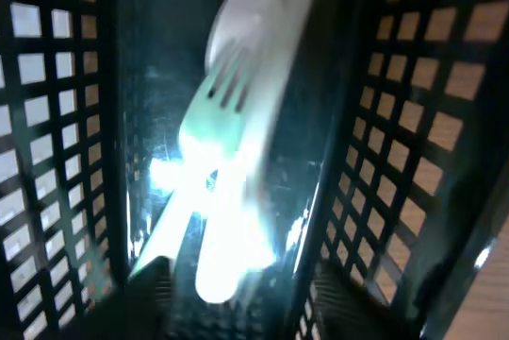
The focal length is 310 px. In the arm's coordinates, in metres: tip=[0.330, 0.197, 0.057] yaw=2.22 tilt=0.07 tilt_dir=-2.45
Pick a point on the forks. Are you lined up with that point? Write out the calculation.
Forks: pixel (226, 179)
Going straight down, the gripper lands at: (243, 207)
Offset right in the picture ≈ -0.007 m
Offset up in the picture ≈ 0.018 m
Picture right, in the arm's axes = (cos(yaw), sin(yaw)) = (cos(2.22), sin(2.22)) = (-0.605, 0.797)
Picture up, in the arm's axes = (-sin(yaw), cos(yaw)) = (-0.797, -0.605)
Move = offset right × picture right + offset up × picture up = -0.007 × (-0.605, 0.797) + 0.018 × (-0.797, -0.605) = (-0.010, -0.016) m
Target = tip + move = (0.330, 0.197) + (-0.010, -0.016) = (0.320, 0.181) m
Length of the move = √((-0.010)² + (-0.016)²) = 0.019 m
Lined up (within 0.02 m)? 0.019 < 0.02, so yes
